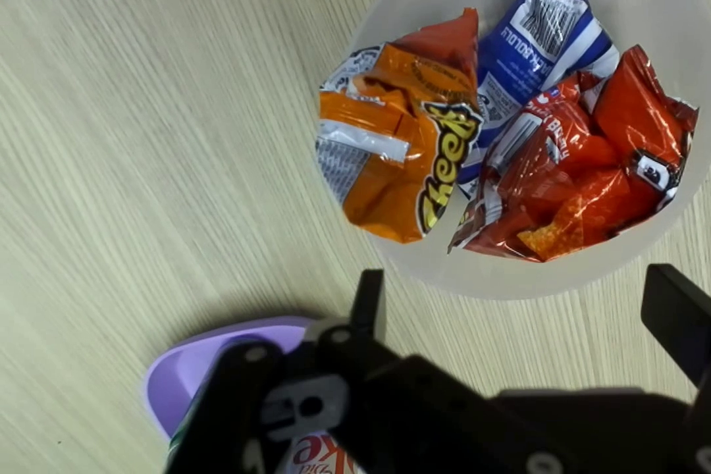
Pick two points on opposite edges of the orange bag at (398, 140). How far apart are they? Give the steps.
Real span ≈ 8.3 cm
Edges: (395, 41), (403, 242)
Apparent span = √((403 − 395)² + (242 − 41)²) = 201 px
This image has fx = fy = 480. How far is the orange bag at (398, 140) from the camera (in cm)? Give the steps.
Depth = focal length × real span ÷ apparent span = 480 × 8.3 ÷ 201 = 19.8 cm
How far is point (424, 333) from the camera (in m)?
0.41
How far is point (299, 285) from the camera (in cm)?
38.4
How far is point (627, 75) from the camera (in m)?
0.21
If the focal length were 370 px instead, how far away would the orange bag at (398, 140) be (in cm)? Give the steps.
Depth = focal length × real span ÷ apparent span = 370 × 8.3 ÷ 201 = 15.3 cm
